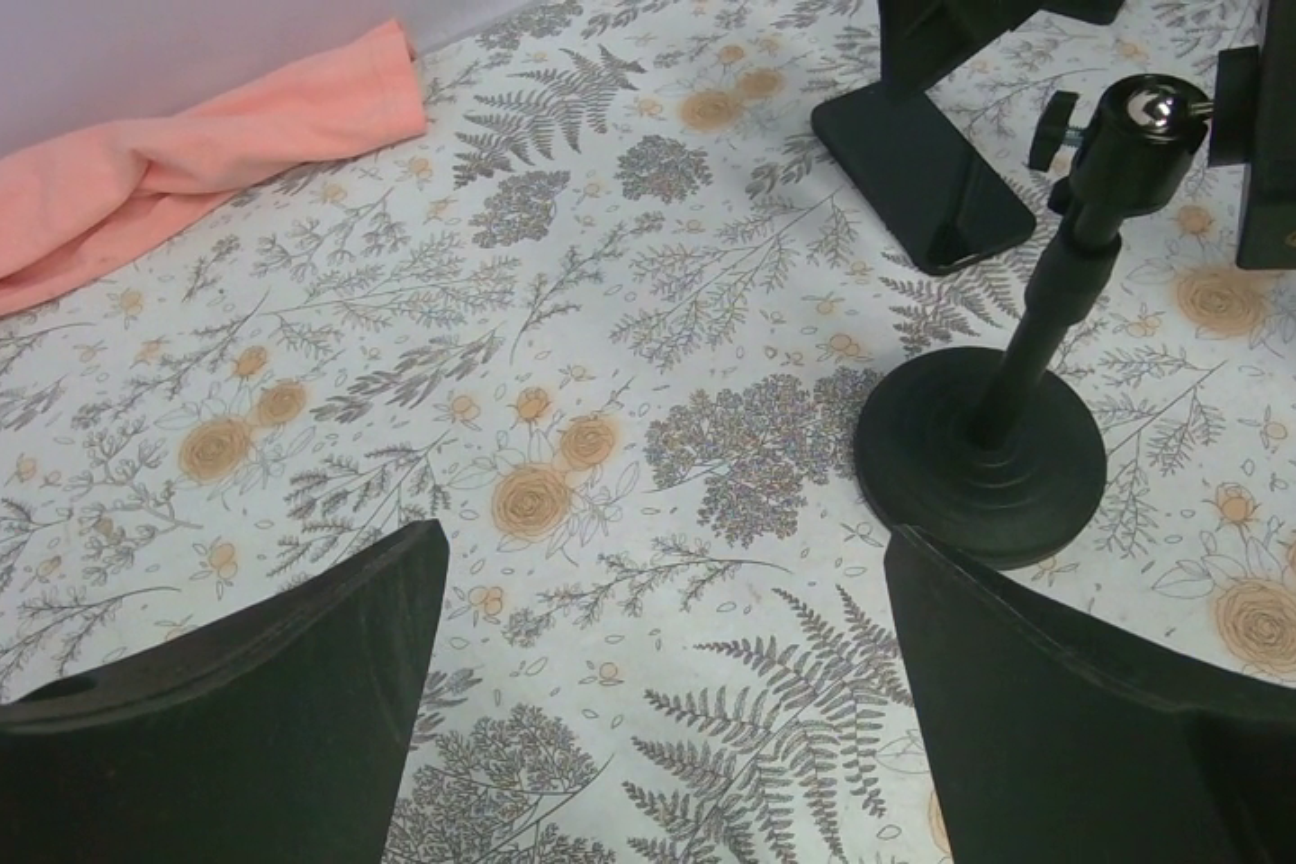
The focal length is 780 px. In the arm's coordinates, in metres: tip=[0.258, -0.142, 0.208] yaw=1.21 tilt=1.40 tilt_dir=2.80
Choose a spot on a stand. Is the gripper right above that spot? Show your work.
Stand: pixel (981, 450)
Where the gripper would land: (725, 726)
Error right in the image ~ 0.119 m
Error up in the image ~ 0.112 m
Image right, in the arm's axes = (cos(yaw), sin(yaw)) = (cos(1.21), sin(1.21)) = (0.353, 0.936)
Image up, in the arm's axes = (-sin(yaw), cos(yaw)) = (-0.936, 0.353)
Move = error right * image right + error up * image up = 0.119 * (0.353, 0.936) + 0.112 * (-0.936, 0.353) = (-0.063, 0.151) m
Goal = tip + move = (0.258, -0.142) + (-0.063, 0.151) = (0.195, 0.009) m
Distance to move = sqrt((-0.063)**2 + 0.151**2) = 0.164 m
Lined up (within 0.02 m)? 0.164 >= 0.02, so no
